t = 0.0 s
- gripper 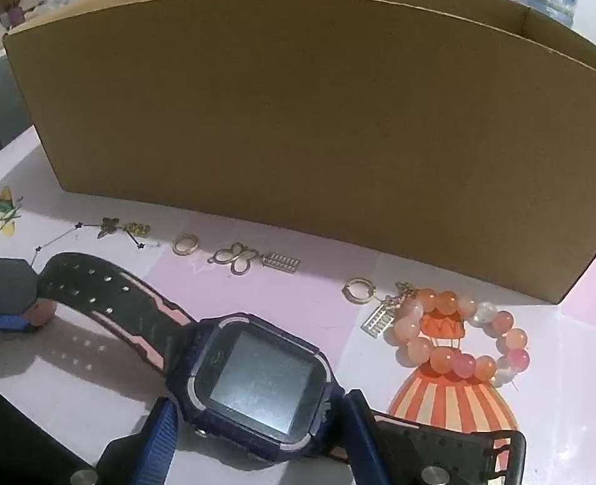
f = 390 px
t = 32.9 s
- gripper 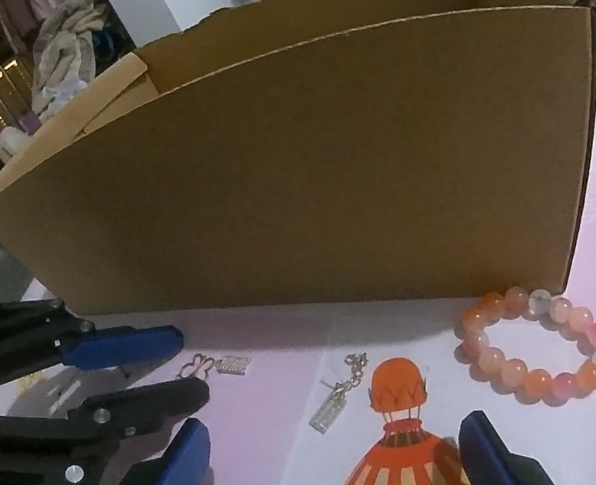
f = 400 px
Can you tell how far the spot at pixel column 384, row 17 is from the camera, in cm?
It's 26.4 cm away.
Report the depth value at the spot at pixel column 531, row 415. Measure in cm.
10.8 cm from the camera.
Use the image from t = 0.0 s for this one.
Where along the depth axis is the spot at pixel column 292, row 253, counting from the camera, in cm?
I'd say 17.6 cm.
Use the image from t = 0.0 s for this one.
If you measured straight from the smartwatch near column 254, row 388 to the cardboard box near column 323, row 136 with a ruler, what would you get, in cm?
Roughly 9.5 cm in a straight line.
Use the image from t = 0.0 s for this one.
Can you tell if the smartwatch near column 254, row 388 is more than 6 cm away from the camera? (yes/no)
yes
